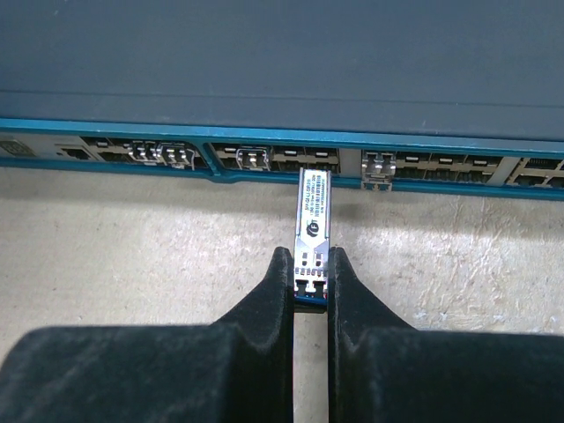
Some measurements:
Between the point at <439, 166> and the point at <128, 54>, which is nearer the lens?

The point at <439, 166>

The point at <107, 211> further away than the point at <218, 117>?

Yes

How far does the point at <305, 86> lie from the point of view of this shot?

About 16.7 cm

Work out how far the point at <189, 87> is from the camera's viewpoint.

About 17.9 cm

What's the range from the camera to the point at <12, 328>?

About 19.0 cm

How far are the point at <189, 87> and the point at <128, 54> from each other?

About 4.3 cm

